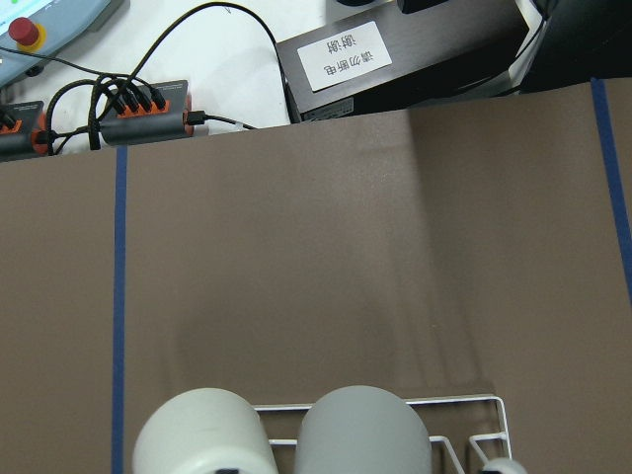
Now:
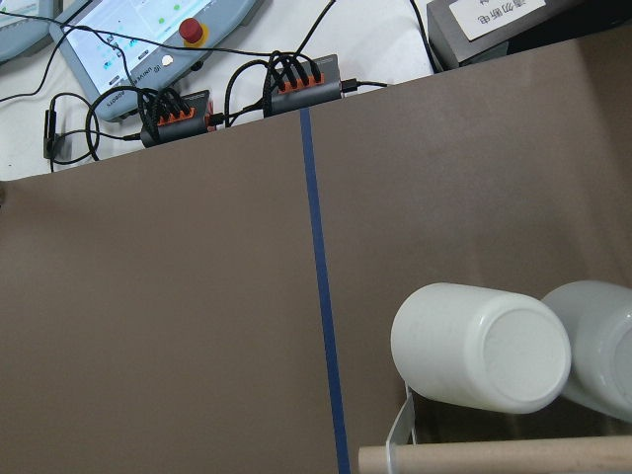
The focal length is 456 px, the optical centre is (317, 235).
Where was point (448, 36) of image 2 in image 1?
[292, 83]
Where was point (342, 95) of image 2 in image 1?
[185, 128]
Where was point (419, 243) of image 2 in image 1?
[228, 315]
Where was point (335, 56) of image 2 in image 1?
[185, 82]
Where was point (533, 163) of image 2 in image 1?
[352, 239]
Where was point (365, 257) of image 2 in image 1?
[170, 326]
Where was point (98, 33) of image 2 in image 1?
out of view
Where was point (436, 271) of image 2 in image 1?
[242, 348]
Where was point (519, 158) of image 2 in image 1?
[339, 232]
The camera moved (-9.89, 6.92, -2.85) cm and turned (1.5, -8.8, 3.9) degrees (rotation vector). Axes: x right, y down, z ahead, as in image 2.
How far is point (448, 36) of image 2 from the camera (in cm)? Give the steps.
In image 1: (292, 83)
Lens distortion: small
With the camera's turn undone = (292, 83) rotated by (-1.5, 8.8, -3.9) degrees = (352, 96)
Parallax in x = 352 - 448 = -96 px
Pixels from centre = 352 - 317 = 35 px
Depth = (focal length * move right - pixels from centre * move ahead) / parallax = (456 * (-9.89) - 35 * (-2.85)) / (-96) = (-4509.84 - (-99.75)) / (-96) = -4410.09 / (-96) = 45.9 cm
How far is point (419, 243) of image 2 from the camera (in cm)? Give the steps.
In image 1: (228, 315)
Lens distortion: small
With the camera's turn undone = (228, 315) rotated by (-1.5, 8.8, -3.9) degrees = (305, 329)
Parallax in x = 305 - 419 = -114 px
Pixels from centre = 305 - 317 = -12 px
Depth = (focal length * move right - pixels from centre * move ahead) / parallax = (456 * (-9.89) - (-12) * (-2.85)) / (-114) = (-4509.84 - 34.2) / (-114) = -4544.04 / (-114) = 39.9 cm
